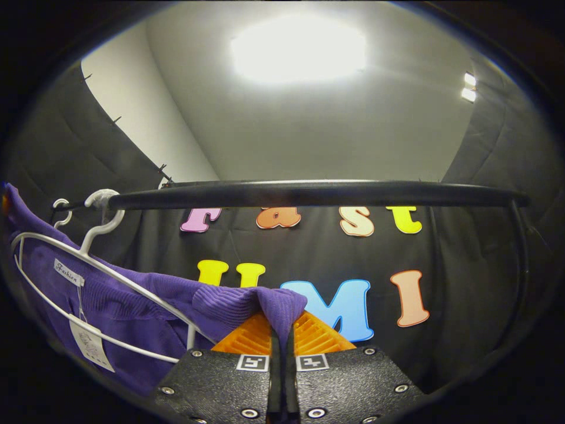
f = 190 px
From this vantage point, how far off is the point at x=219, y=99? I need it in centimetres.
149
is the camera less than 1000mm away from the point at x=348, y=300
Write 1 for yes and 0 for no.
1
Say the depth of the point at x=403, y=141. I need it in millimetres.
1749
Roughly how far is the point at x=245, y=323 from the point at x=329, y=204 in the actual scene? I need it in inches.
4
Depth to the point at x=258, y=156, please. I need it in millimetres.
2302
